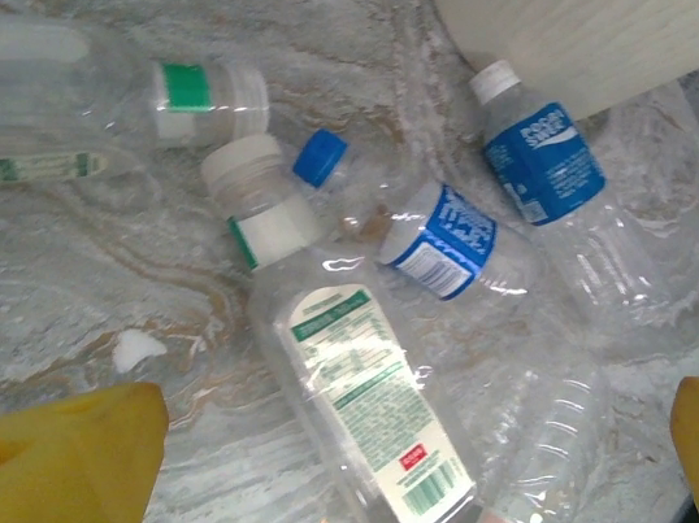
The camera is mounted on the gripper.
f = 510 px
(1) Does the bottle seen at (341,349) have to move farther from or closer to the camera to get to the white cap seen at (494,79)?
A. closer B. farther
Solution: B. farther
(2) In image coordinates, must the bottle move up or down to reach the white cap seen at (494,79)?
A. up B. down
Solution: A. up
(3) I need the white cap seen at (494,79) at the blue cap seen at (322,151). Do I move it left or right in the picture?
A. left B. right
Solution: A. left
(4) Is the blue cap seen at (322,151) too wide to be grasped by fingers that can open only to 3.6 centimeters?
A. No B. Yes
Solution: A. No
